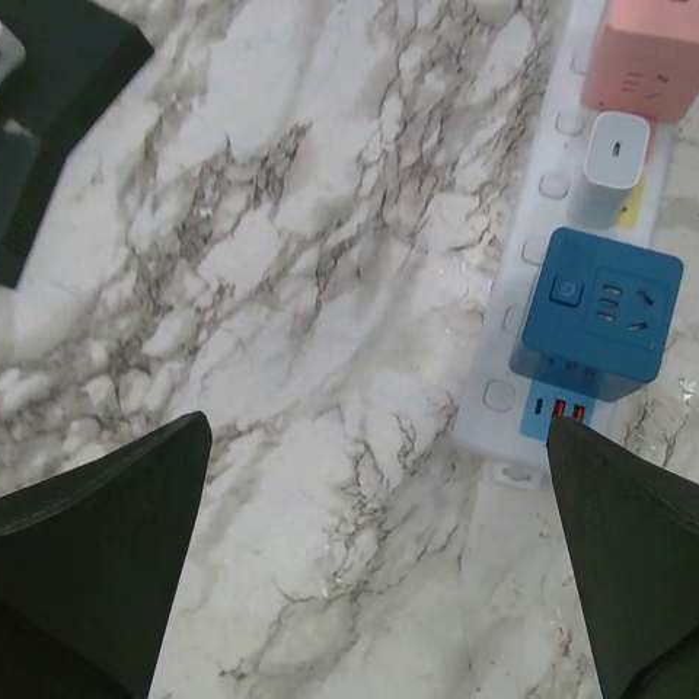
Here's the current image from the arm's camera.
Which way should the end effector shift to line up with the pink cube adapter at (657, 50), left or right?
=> right
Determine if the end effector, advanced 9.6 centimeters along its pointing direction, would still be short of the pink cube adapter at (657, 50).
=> yes
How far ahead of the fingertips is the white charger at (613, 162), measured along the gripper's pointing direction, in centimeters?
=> about 17.1 centimeters
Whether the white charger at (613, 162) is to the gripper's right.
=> yes
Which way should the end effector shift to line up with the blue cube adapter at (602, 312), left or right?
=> right
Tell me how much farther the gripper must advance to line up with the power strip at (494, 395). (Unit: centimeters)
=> about 9.6 centimeters
